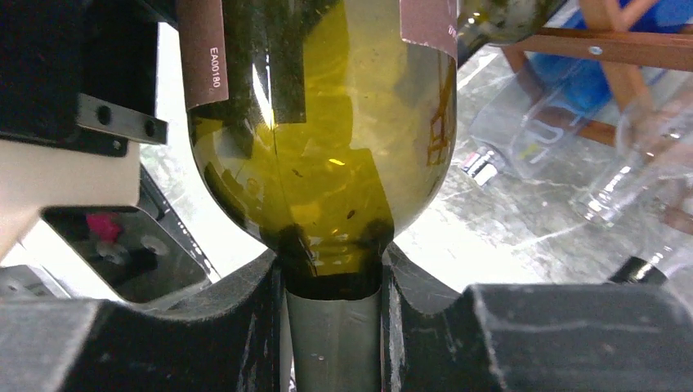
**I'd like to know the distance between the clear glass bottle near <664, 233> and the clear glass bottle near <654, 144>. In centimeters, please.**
approx. 15.0 cm

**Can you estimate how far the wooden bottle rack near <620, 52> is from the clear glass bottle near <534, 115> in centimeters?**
approx. 7.4 cm

